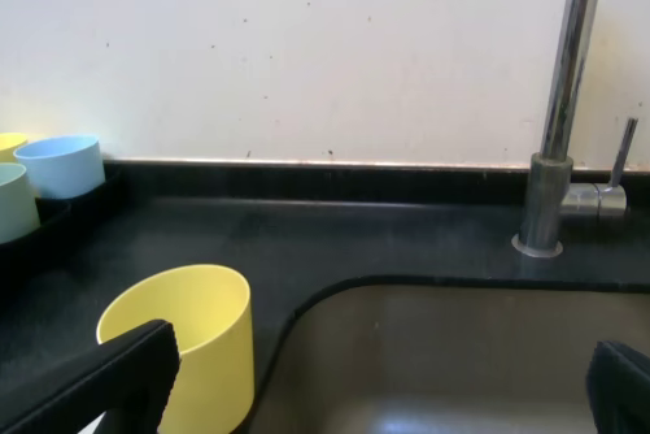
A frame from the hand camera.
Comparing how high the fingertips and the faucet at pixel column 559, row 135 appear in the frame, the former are lower.
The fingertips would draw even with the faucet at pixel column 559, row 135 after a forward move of 32.4 centimetres.
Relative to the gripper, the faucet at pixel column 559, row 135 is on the right.
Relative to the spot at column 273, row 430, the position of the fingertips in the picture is higher.
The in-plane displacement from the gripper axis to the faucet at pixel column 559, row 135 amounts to 16.4 centimetres right and 5.9 centimetres down.
